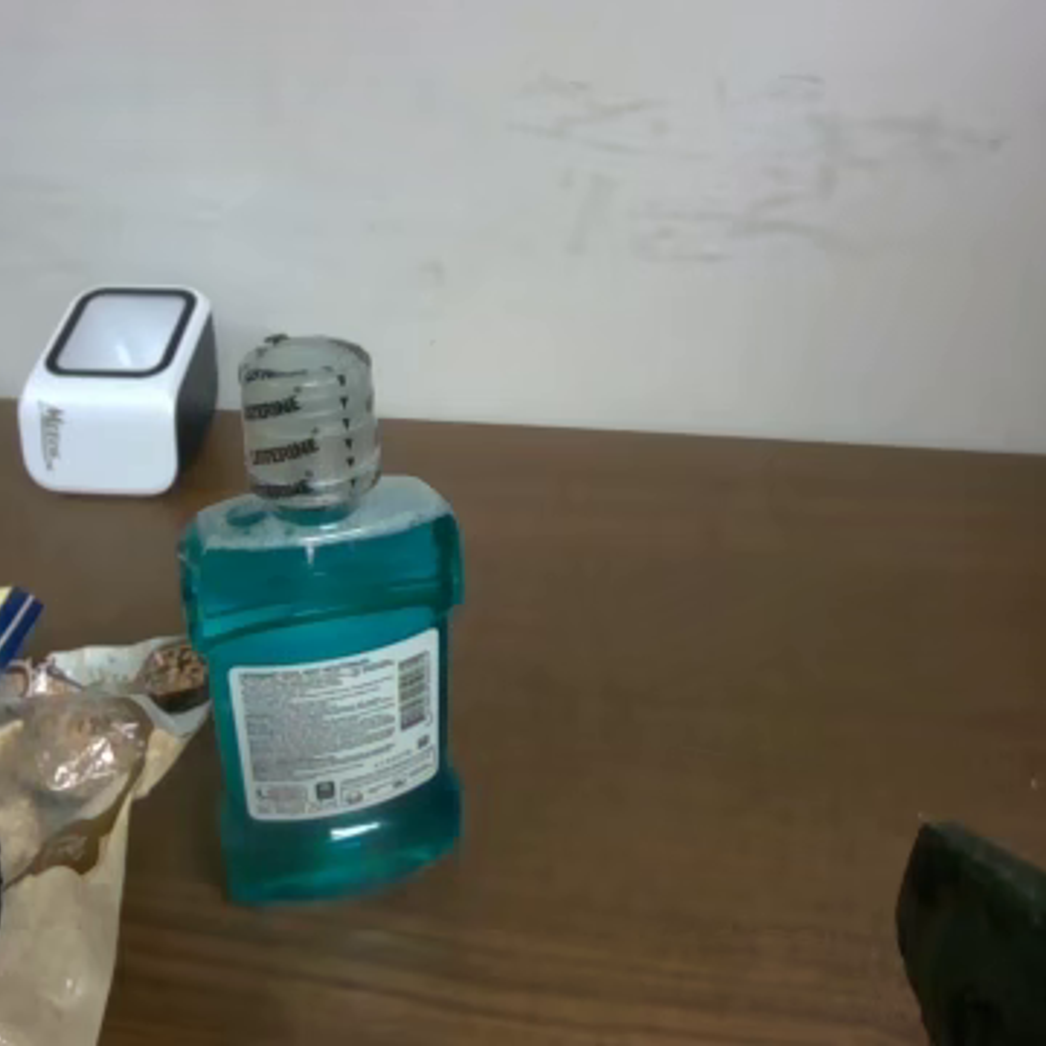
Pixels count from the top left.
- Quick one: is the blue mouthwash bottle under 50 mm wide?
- no
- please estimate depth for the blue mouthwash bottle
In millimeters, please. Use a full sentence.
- The depth of the blue mouthwash bottle is 239 mm.
